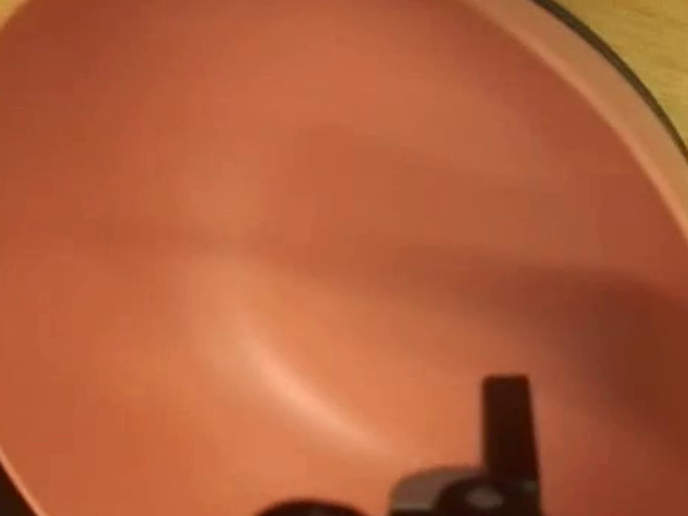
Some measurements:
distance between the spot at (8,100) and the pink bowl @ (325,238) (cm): 7.9
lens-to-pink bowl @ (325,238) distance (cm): 26.1
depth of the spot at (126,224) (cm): 25.0
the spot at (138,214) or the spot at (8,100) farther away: spot at (138,214)
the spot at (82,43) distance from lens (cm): 21.3
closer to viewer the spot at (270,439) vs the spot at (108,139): spot at (108,139)
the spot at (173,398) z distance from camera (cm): 26.7
